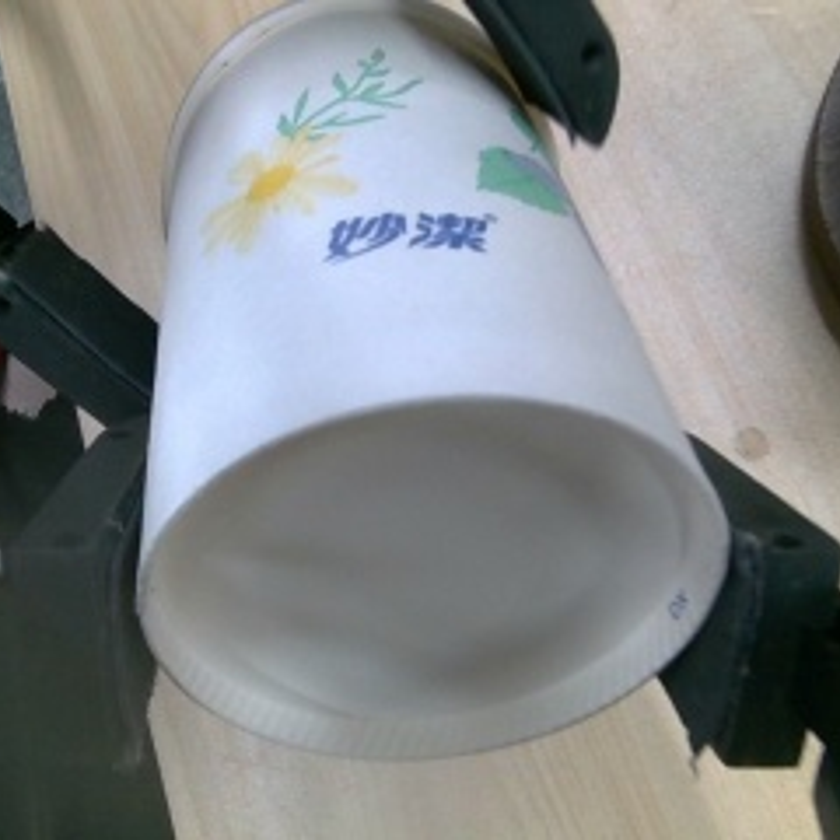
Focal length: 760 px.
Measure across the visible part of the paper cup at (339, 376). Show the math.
True span ≈ 8.7 cm
Endpoints: (196, 81), (515, 739)
Span in the image = √((515 − 196)² + (739 − 81)²) = 731 px
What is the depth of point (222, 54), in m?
0.097
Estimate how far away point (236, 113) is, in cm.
8.4
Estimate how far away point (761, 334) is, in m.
0.150
